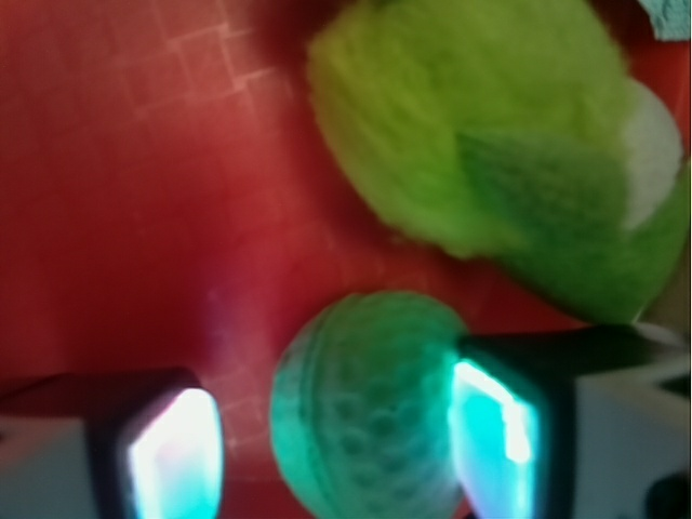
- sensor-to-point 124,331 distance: 0.069 m
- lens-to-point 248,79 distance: 0.062 m
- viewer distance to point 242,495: 0.083 m
